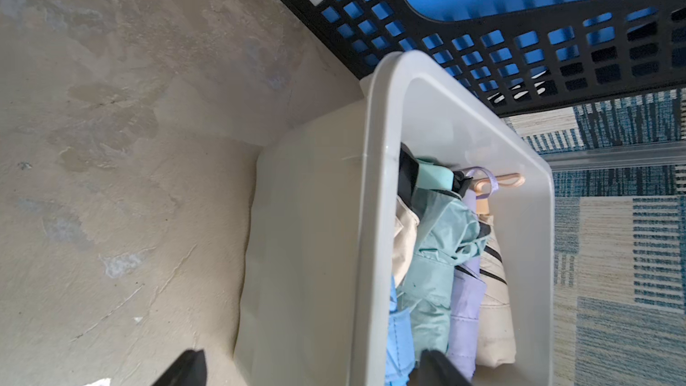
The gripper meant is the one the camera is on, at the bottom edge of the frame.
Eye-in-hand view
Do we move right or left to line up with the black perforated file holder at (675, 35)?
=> right
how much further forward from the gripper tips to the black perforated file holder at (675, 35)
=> 175 millimetres
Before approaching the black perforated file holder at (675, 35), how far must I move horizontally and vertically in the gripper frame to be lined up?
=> right 253 millimetres, up 82 millimetres
